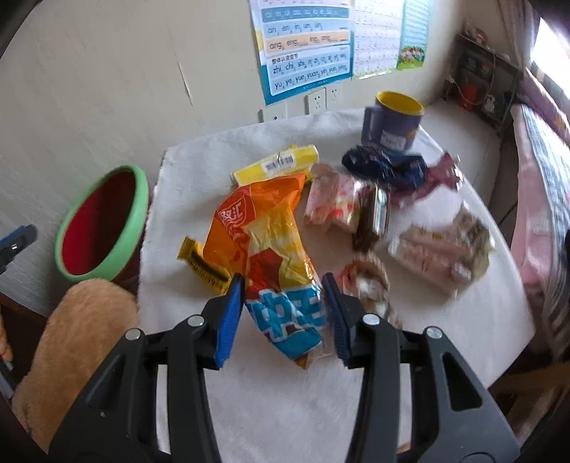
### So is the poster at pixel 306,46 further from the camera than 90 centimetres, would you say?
No.

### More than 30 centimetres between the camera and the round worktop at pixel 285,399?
No.

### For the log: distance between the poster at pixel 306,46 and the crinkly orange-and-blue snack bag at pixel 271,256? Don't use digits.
Sixty-four centimetres.

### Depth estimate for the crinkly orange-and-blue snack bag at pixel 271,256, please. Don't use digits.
Eleven centimetres.

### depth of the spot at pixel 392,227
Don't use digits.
Twenty-five centimetres.

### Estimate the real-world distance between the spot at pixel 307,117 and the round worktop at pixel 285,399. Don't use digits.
Forty-five centimetres.

